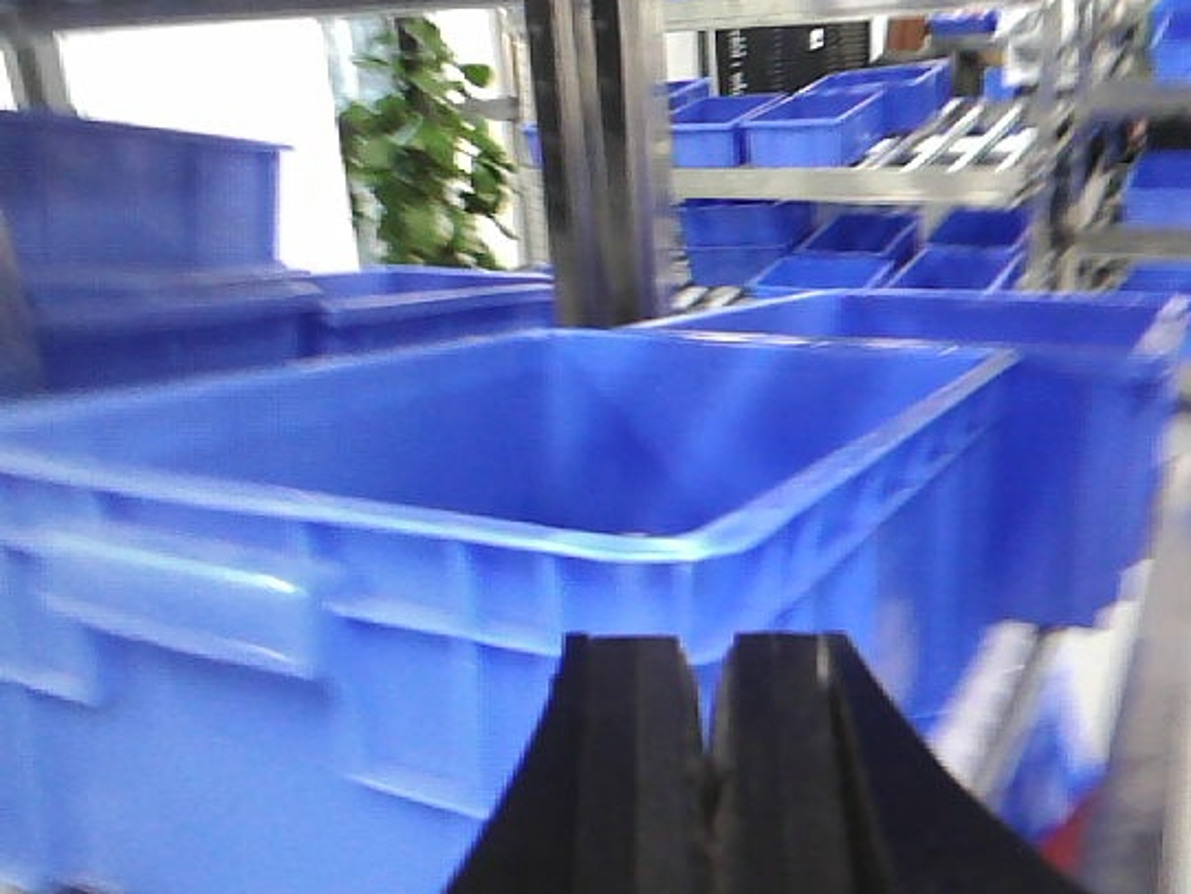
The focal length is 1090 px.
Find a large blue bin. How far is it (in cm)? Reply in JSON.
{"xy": [95, 190], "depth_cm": 94.5}
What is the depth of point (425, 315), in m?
1.03
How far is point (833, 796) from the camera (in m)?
0.09
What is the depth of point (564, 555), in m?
0.25
